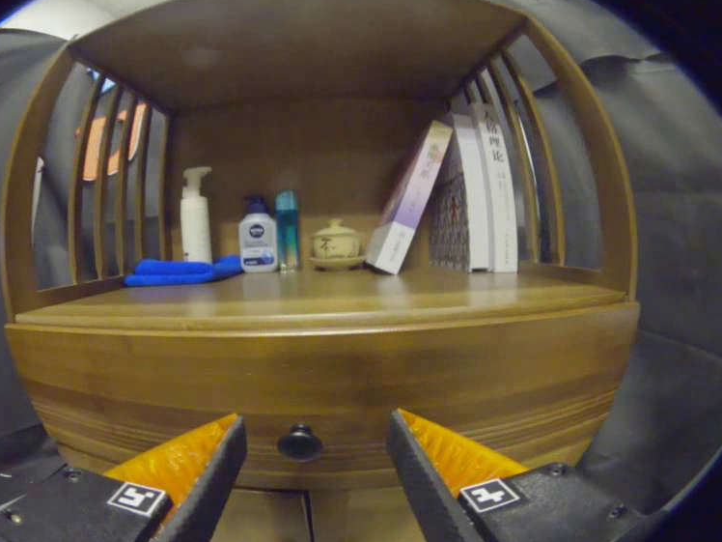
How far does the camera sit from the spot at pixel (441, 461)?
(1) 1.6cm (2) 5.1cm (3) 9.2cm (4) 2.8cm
3
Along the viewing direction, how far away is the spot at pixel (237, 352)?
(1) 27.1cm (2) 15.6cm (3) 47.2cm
2
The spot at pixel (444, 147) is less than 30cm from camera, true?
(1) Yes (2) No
2
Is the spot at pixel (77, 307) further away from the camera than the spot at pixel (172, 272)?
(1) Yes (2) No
2
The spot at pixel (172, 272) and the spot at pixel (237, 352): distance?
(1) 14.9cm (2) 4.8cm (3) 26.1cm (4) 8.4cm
3
